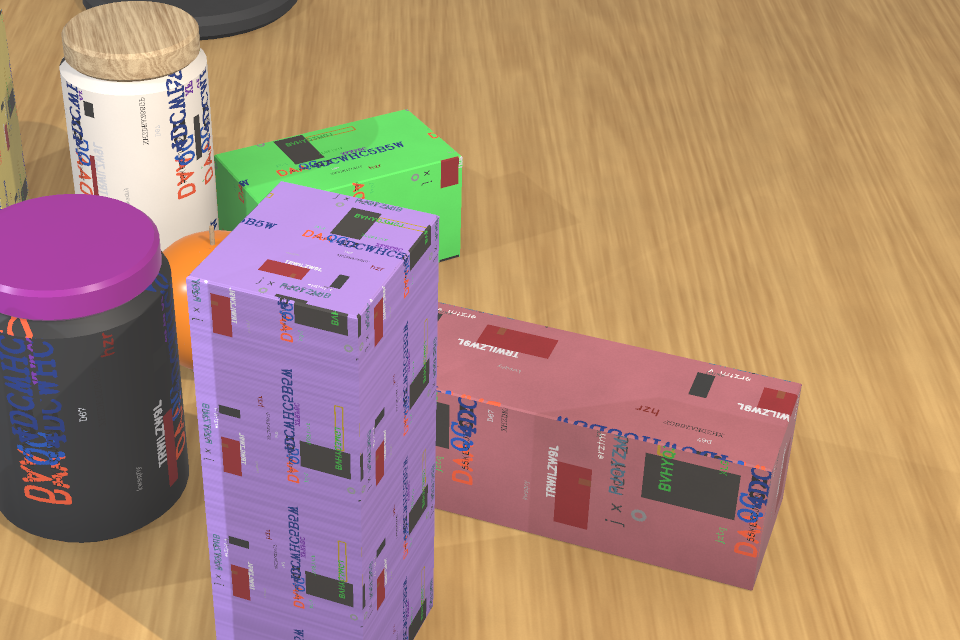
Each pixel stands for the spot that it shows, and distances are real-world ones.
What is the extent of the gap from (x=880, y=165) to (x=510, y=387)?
0.42 meters

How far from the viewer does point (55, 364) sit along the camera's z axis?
695 millimetres

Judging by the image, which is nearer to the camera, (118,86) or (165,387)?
(165,387)

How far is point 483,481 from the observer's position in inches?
30.07

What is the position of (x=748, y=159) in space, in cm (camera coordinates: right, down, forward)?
(17.2, -10.3, 107.3)

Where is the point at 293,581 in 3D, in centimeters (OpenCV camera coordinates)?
(-7.1, 10.0, 64.2)

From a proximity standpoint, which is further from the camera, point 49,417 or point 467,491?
point 467,491

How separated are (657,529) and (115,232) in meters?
0.27

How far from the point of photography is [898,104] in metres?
1.14

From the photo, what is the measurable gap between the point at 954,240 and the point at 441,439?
0.40 m

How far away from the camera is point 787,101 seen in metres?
1.14

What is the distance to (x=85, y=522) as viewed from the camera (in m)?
0.74

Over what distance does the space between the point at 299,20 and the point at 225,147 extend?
0.20 meters

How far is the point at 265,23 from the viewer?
1212 millimetres

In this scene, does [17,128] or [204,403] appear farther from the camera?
[17,128]

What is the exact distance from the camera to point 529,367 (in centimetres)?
76.0

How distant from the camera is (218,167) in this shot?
36.29 inches
